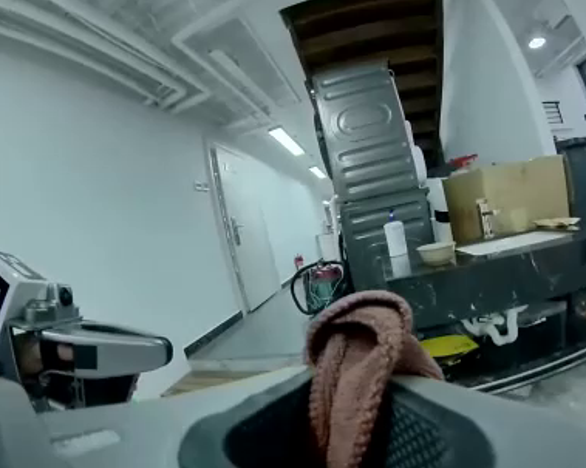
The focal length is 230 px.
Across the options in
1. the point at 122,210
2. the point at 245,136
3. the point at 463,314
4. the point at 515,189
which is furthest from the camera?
the point at 245,136

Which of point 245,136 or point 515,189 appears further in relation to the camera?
point 245,136

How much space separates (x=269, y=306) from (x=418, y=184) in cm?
231.3

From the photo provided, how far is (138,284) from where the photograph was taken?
1588 millimetres

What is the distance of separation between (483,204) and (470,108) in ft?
4.842

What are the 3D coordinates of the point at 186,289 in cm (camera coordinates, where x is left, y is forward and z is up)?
(95.7, 200.4, -47.7)

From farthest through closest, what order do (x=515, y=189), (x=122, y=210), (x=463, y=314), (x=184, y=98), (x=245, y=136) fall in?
1. (x=245, y=136)
2. (x=184, y=98)
3. (x=122, y=210)
4. (x=515, y=189)
5. (x=463, y=314)

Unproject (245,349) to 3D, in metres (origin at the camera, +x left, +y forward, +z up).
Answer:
(0.398, 1.717, -0.898)

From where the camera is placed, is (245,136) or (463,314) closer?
(463,314)

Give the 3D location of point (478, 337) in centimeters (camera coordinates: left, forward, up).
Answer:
(-88.4, 84.1, -49.8)

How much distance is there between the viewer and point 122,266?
1514 mm

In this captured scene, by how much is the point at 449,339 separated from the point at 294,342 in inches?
46.10

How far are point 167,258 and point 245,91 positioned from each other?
1876 mm

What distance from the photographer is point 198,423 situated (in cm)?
4.8

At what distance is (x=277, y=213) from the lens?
13.674ft

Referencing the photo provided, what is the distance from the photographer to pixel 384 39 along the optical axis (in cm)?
163.4

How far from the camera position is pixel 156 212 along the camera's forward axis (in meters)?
1.907

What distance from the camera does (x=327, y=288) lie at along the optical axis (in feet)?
6.441

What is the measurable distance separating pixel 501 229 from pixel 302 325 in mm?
1757

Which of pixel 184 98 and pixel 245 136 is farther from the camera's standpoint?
pixel 245 136

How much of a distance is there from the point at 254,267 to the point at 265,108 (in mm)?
2026

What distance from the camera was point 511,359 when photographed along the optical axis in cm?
59.9

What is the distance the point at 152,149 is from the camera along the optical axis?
1963 mm
